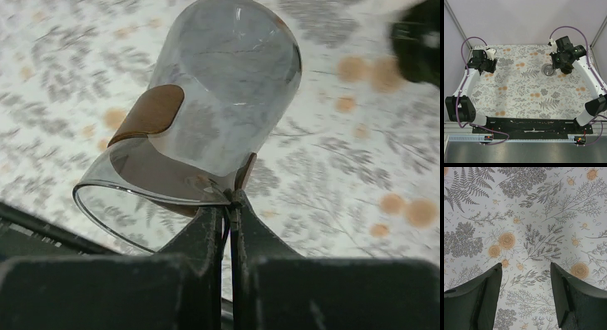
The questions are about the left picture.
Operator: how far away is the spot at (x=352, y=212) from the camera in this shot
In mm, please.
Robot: 411 mm
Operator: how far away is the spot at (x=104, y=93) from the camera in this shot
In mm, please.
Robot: 392 mm
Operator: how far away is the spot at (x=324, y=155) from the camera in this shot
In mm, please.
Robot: 391 mm
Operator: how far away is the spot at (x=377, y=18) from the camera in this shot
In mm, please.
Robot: 336 mm
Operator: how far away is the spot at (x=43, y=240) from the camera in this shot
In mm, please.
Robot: 469 mm
